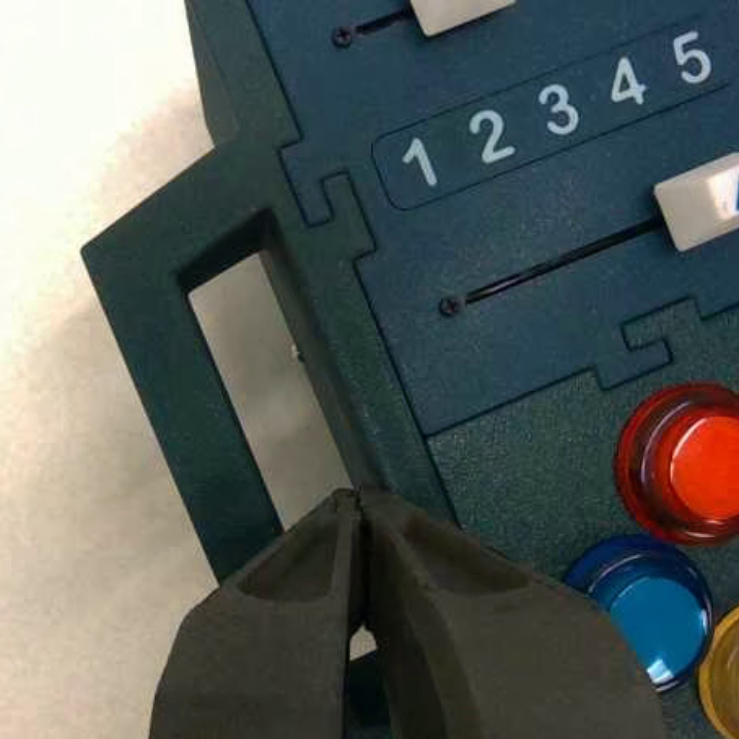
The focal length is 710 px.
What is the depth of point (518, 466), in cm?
13.8
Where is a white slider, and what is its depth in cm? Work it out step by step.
Location: (720, 199)
Opposite edges: (707, 162), (735, 230)
Span in the image = √((735 − 707)² + (230 − 162)²) = 74 px
True span ≈ 1.3 cm
Depth = focal length × true span ÷ span in the image = 710 × 1.3 ÷ 74 = 12.5 cm
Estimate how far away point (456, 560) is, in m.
0.10
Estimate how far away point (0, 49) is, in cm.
21.0
